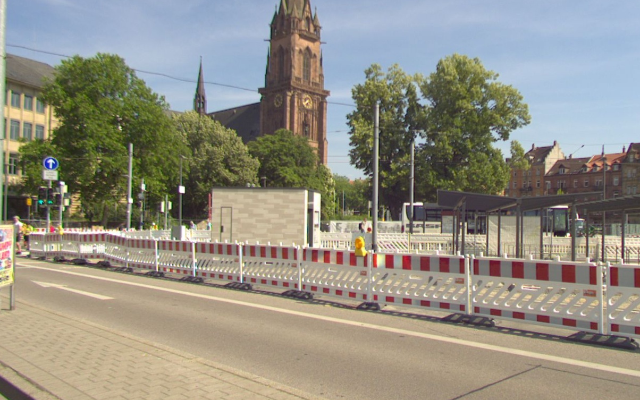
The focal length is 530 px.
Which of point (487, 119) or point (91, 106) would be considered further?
point (91, 106)

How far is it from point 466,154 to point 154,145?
3599cm

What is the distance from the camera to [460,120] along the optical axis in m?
59.7

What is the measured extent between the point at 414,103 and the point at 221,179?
26960mm

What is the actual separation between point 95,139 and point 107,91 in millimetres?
6170

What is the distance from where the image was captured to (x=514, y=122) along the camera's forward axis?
187 feet

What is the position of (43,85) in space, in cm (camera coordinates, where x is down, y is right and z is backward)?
(-1280, -3140, -6501)

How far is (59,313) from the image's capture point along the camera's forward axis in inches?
326

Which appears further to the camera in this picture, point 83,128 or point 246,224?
point 83,128

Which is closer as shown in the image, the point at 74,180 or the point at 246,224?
the point at 246,224

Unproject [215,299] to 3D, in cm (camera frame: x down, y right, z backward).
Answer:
(198, -210, -1103)

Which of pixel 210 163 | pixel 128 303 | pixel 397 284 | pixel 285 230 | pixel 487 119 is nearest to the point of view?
pixel 128 303

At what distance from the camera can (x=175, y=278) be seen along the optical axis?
1579 cm

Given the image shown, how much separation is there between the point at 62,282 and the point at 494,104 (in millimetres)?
52988

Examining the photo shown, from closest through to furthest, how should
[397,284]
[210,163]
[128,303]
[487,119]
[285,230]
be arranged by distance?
[128,303] → [397,284] → [285,230] → [487,119] → [210,163]

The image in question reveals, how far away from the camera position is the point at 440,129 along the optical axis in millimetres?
56157

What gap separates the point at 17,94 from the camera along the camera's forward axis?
7600cm

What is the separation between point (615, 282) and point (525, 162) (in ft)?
181

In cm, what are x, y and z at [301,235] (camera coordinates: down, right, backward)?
(132, -64, -2023)

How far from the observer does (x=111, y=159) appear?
6162 centimetres

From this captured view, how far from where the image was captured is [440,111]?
59758mm

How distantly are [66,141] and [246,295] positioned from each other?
193 feet

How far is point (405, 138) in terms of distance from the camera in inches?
2338
